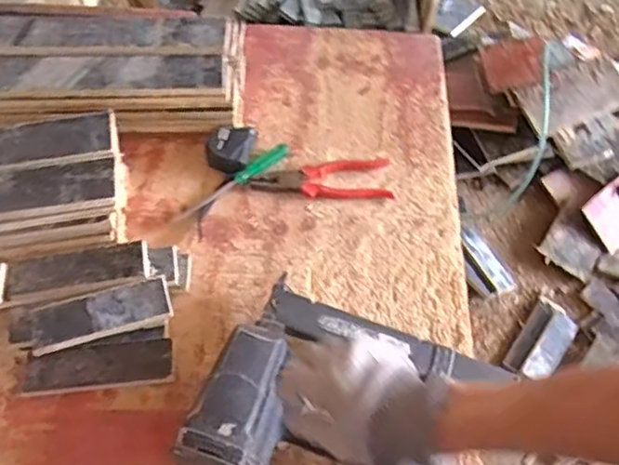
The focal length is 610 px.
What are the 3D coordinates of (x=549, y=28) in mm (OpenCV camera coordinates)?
(745, -632, 1901)

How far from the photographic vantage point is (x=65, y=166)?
0.705 meters

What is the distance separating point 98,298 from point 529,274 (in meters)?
1.108

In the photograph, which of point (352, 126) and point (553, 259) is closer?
point (352, 126)

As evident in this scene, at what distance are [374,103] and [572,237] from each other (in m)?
0.869

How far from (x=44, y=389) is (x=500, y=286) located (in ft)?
3.553

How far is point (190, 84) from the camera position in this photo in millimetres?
797

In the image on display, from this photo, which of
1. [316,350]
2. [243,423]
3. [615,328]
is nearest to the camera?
[316,350]

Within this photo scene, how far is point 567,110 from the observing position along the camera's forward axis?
1.488 meters

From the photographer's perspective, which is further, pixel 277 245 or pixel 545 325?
pixel 545 325

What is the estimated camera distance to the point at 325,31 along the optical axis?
3.223 feet

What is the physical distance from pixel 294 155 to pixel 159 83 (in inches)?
8.01

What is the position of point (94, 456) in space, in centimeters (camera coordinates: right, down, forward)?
(-22.7, 23.6, 64.8)

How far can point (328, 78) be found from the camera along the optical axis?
933 mm

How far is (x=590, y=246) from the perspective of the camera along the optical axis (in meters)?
1.539

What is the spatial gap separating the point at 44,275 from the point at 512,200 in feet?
4.042

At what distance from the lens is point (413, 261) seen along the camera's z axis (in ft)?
2.583

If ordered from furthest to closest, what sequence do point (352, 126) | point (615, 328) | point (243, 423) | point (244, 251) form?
point (615, 328) → point (352, 126) → point (244, 251) → point (243, 423)

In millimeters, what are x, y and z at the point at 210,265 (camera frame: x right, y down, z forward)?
(-123, 41, 762)

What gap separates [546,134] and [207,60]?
0.978 metres

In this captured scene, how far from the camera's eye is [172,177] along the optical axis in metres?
0.831

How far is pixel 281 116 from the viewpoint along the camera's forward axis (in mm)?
889

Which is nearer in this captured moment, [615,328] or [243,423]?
[243,423]
